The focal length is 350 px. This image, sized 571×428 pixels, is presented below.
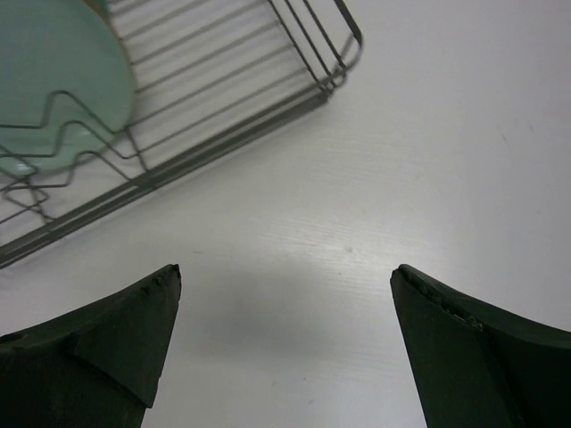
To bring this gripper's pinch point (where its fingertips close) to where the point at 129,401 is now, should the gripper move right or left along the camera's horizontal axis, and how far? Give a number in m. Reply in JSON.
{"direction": "left", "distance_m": 0.045}

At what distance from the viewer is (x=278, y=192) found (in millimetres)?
352

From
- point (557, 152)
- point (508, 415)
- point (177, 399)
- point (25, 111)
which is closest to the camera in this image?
point (508, 415)

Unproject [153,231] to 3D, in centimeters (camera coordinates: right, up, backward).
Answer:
(-13.6, -1.5, -34.9)

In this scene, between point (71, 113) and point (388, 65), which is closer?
point (71, 113)

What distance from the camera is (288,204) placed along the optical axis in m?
0.350

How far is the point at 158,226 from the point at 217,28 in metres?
0.220

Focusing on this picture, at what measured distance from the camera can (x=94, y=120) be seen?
318 millimetres

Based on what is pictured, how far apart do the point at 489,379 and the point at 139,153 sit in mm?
352

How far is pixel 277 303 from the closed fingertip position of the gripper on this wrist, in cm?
19.8

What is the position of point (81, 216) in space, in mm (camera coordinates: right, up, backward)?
(-204, 0, -341)

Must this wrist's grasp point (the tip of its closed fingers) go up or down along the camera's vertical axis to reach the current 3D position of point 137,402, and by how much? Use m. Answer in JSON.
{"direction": "down", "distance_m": 0.034}

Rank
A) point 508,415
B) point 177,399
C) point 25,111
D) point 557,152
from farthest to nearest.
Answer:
point 557,152 > point 177,399 > point 25,111 > point 508,415

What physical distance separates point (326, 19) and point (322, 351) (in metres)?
0.343

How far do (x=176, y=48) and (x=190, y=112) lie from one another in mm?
75

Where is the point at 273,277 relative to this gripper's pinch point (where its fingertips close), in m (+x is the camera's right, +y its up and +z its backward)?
(-0.014, -0.036, -0.192)

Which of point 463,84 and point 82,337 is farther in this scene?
point 463,84

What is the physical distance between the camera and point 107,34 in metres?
0.267

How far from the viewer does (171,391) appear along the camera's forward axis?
1.076 ft

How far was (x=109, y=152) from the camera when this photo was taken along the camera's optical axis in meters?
0.356

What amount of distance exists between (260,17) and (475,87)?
239 mm

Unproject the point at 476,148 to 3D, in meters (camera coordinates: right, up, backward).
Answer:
(0.191, 0.069, -0.356)

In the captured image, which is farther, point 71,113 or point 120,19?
point 120,19

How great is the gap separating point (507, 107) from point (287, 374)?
349mm

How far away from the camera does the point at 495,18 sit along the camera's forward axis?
375 mm

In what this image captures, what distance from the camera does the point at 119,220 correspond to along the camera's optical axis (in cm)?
35.1

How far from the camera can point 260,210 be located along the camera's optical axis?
350 mm
